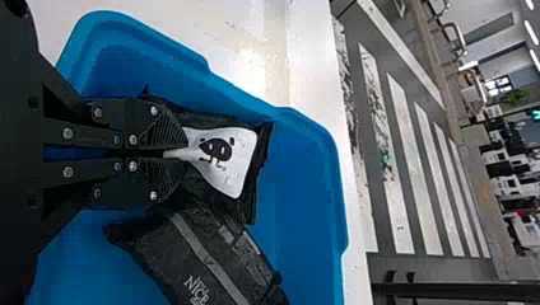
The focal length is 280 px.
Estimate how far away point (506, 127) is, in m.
6.08
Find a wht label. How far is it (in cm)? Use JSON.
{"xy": [218, 153], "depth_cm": 18.8}
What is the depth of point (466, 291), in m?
1.15
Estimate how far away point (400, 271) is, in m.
2.21
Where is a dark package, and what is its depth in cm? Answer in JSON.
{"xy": [194, 249], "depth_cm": 19.5}
